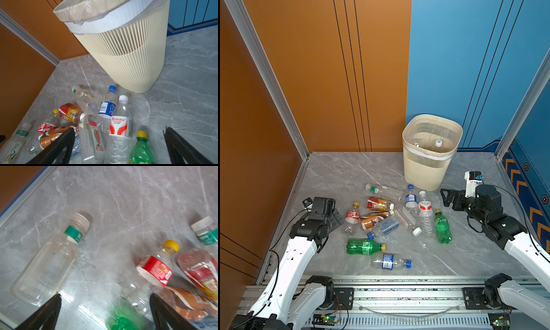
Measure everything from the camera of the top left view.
Compared with the fingertips, the green bottle at (141,150) sits off to the side by six centimetres to the right.
In my own camera frame, to point at the green bottle at (141,150) I have to go down.
The Wahaha bottle at (119,124) lies roughly eighteen centimetres from the fingertips.
Along where the gripper points, the separation between its tips and the green bottle at (141,150) is seven centimetres.
